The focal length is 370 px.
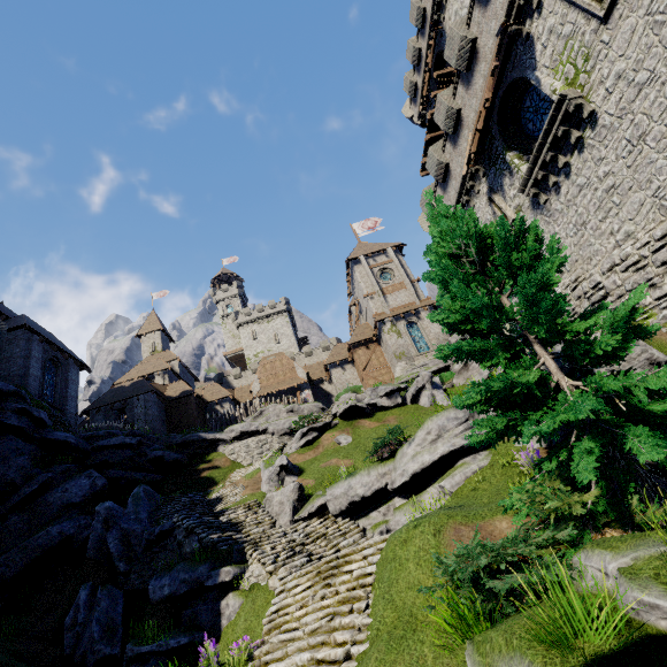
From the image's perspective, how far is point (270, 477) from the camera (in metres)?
19.3

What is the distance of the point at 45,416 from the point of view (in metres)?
22.8

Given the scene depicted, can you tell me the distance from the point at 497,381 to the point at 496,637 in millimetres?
3621

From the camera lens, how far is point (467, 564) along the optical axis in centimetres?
538

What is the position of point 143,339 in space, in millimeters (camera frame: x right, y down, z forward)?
(-28187, 992, 53810)

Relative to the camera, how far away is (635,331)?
6.78 metres

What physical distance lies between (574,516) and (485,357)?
3.08 meters

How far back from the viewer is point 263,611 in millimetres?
10775

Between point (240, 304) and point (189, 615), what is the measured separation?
67.8 m

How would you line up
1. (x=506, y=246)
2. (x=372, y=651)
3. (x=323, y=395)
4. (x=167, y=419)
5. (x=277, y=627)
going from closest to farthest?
(x=372, y=651), (x=506, y=246), (x=277, y=627), (x=167, y=419), (x=323, y=395)

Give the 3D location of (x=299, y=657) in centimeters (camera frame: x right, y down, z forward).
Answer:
(-71, 678, 747)

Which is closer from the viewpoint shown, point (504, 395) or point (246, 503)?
point (504, 395)

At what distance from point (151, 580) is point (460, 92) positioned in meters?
27.4

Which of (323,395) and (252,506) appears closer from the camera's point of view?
(252,506)

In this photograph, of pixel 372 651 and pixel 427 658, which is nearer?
pixel 427 658

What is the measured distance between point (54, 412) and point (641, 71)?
3500 cm

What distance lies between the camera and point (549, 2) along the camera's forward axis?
44.8ft

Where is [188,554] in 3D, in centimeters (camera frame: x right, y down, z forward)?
(-595, 905, 1461)

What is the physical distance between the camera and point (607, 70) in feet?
40.4

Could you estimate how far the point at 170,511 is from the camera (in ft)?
61.6

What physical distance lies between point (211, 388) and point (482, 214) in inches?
1369

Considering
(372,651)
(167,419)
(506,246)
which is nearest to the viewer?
(372,651)

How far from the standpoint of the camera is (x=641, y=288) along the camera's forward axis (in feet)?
21.0
